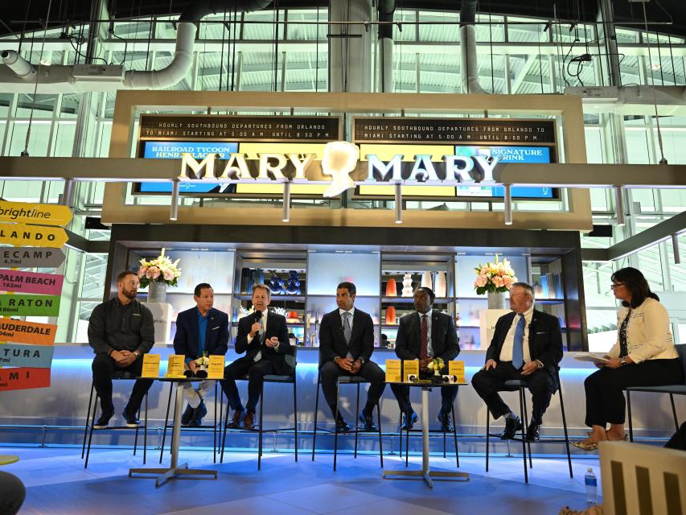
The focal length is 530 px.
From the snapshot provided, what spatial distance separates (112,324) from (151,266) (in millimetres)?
1654

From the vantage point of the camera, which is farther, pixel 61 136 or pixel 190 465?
pixel 61 136

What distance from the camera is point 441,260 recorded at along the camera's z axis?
7206 millimetres

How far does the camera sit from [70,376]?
5.19 m

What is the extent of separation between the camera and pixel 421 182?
13.5 feet

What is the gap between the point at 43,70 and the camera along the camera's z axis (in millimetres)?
7522

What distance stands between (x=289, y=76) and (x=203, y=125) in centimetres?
647

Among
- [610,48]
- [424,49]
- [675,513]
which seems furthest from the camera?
[424,49]

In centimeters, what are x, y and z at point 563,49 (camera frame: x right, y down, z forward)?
(434, -410, 1043)

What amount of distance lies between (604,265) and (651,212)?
1432mm

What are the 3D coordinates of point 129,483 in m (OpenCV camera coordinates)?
(-1.34, 1.41, 3.34)

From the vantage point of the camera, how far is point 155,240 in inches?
258

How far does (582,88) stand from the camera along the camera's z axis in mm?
7254

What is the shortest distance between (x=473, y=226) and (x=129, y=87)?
18.7 ft

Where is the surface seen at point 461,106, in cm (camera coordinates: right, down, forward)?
(151, -192, 674)

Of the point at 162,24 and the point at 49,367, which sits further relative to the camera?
the point at 162,24

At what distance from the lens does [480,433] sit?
5.07 m

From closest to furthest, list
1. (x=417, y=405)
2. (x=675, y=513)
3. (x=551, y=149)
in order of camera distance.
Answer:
(x=675, y=513), (x=417, y=405), (x=551, y=149)

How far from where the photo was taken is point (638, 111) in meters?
8.12

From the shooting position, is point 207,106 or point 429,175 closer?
point 429,175

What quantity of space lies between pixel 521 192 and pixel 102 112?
9.24 m

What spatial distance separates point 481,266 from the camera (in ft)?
20.1

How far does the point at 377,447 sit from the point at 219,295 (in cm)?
311
